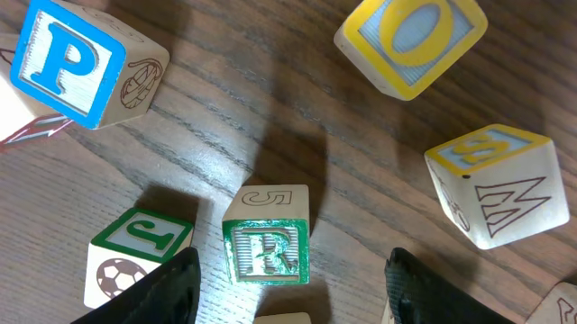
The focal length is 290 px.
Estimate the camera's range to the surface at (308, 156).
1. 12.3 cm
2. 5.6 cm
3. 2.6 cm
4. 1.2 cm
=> 1.
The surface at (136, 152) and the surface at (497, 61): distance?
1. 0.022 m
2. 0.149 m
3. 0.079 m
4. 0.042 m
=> 2.
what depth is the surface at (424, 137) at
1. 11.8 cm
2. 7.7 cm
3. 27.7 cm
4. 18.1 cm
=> 1.
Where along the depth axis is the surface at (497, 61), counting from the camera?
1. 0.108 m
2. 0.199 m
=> 1.
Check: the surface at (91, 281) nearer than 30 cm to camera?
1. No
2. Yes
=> 2.
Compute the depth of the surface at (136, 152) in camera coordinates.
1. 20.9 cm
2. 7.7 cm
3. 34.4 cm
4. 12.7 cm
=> 4.
